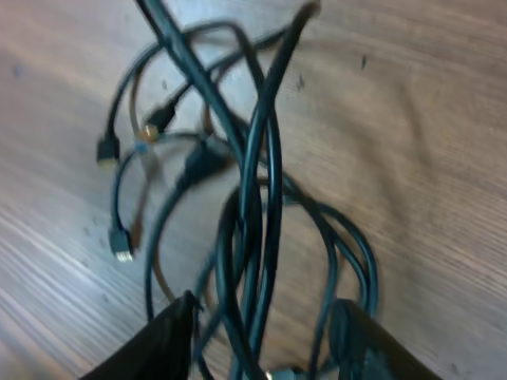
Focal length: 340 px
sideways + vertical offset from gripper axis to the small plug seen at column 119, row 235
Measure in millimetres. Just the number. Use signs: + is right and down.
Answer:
[-117, 76]
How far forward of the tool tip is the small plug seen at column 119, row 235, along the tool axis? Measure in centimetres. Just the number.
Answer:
16.0
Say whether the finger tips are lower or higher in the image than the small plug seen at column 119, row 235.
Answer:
lower
